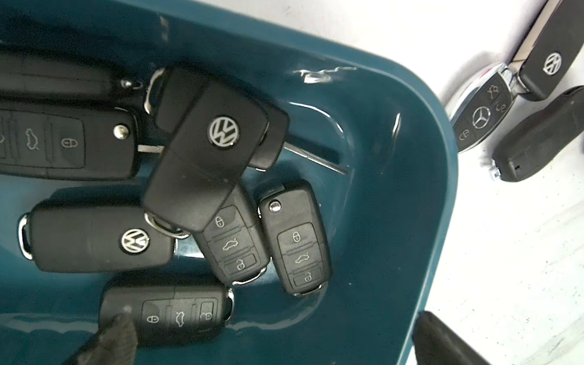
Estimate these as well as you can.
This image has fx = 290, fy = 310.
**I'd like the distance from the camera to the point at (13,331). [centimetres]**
About 13.5 cm.

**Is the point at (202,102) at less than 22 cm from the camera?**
Yes.

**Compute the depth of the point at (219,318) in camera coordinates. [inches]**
About 6.2 in.

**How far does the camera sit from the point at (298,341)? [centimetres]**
About 17.8 cm.

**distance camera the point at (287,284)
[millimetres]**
About 168 mm.

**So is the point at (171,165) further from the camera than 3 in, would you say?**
Yes.

